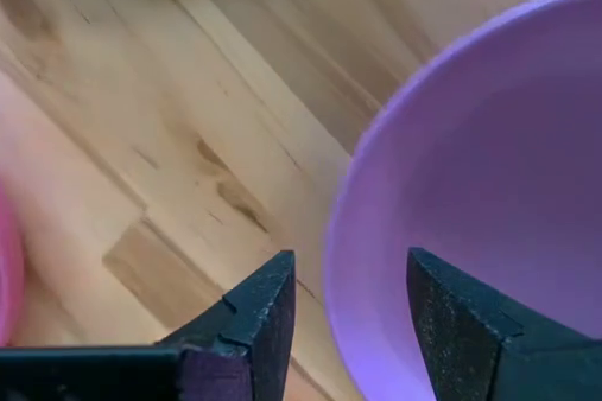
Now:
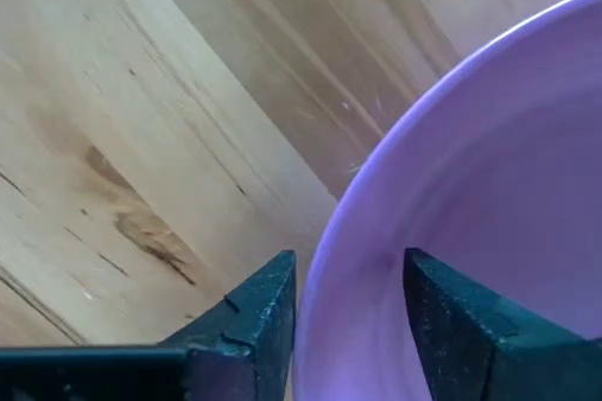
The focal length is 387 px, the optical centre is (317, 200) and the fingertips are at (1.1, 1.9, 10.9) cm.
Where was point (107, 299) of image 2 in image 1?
[213, 242]
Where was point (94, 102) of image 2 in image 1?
[202, 112]
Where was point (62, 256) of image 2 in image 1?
[184, 212]
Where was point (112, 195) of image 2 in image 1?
[214, 171]
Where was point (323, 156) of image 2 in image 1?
[350, 137]
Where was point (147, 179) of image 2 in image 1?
[235, 159]
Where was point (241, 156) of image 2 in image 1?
[295, 141]
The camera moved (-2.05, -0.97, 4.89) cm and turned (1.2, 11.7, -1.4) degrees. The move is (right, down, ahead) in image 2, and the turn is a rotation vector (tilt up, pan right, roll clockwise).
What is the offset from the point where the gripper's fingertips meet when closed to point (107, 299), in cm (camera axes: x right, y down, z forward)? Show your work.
Match in image 1: (213, 242)
Lens distortion: small
With the camera's turn undone = (213, 242) rotated by (-1.2, -11.7, 1.4) degrees = (120, 250)
Disparity in y = 250 - 299 = -49 px
Pixels from centre = 250 - 200 = 50 px
Depth = (focal length * move down - pixels from centre * move ahead) / disparity = (387 * (-0.97) - 50 * 4.89) / (-49) = (-375.39 - 244.5) / (-49) = -619.89 / (-49) = 12.7 cm
Right of the camera = (x - centre x) * depth / focal length = (107 - 317) * 12.7 / 387 = -6.9 cm
Down from the camera = (y - centre y) * depth / focal length = (299 - 200) * 12.7 / 387 = 3.2 cm
From the fingertips = (right, down, depth) - fingertips = (-6.9, 3.2, 12.7) - (1.1, 1.9, 10.9) = (-8.0, 1.3, 1.8) cm
Between the fingers? no
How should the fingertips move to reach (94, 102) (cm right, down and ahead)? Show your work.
Match in image 1: (202, 112)
Lens distortion: small, but the parallax is too slight for a reliable depth
Estimated depth ~ 10.8 cm
Right of the camera = (x - centre x) * depth / focal length = (94 - 317) * 10.8 / 387 = -6.2 cm
Down from the camera = (y - centre y) * depth / focal length = (102 - 200) * 10.8 / 387 = -2.7 cm
From the fingertips = (right, down, depth) - fingertips = (-6.2, -2.7, 10.8) - (1.1, 1.9, 10.9) = (-7.3, -4.6, -0.1) cm
Between the fingers? no
